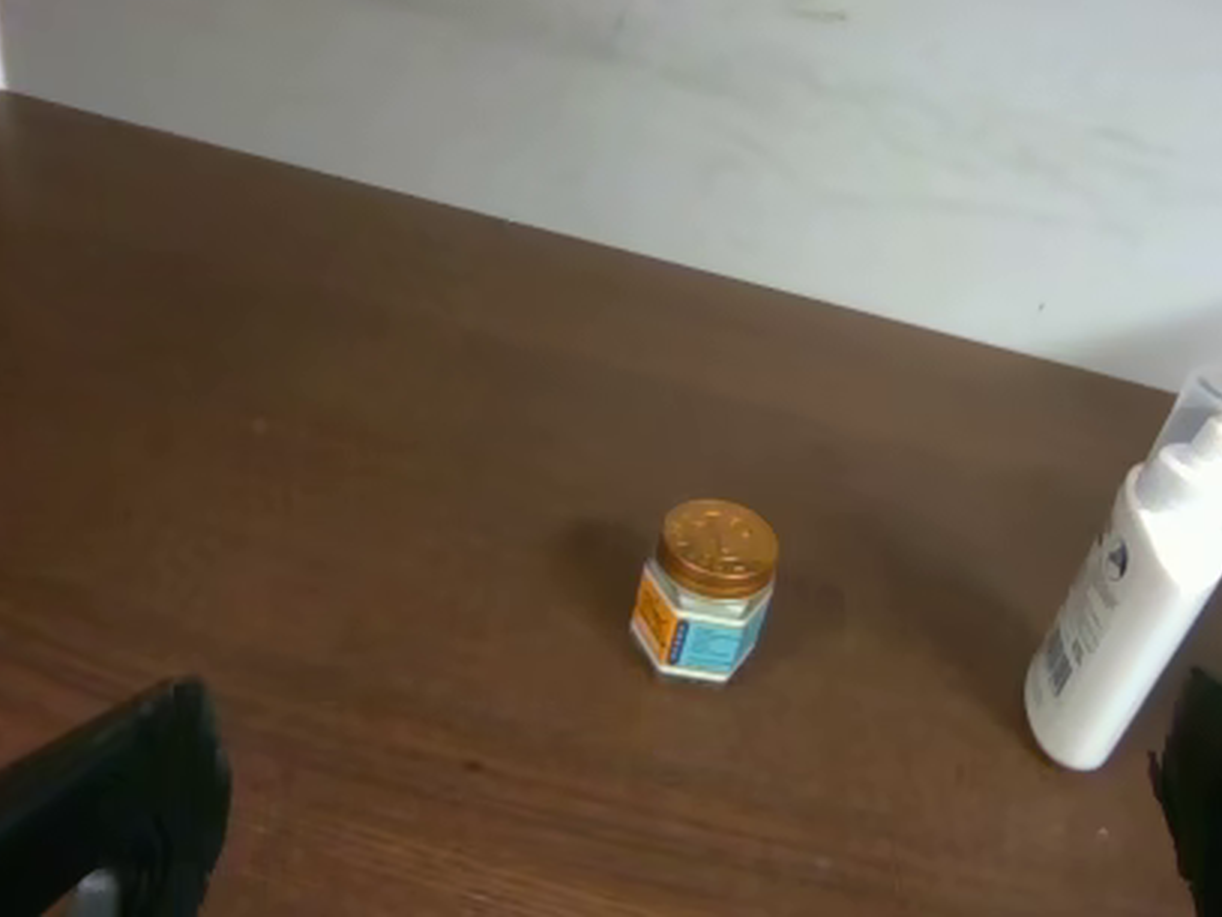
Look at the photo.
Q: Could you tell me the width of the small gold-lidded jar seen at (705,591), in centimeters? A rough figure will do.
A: Around 4 cm across.
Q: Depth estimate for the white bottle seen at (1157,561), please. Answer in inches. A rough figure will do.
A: Its depth is about 11 in.
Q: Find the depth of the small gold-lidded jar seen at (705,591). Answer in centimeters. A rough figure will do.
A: The small gold-lidded jar seen at (705,591) sits about 30 cm away.
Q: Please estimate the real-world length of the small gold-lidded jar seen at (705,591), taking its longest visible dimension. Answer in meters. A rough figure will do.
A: I'd put the small gold-lidded jar seen at (705,591) at 0.06 m.
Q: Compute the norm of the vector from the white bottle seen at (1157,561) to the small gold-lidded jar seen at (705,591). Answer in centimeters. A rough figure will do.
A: Approximately 13 cm.
